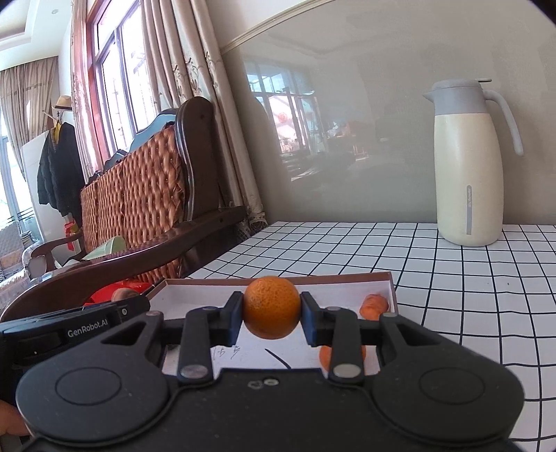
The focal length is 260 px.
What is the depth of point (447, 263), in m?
0.324
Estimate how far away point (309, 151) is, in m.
0.619
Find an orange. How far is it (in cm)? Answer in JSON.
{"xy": [272, 306], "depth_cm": 12.1}
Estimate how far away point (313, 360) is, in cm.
23.6
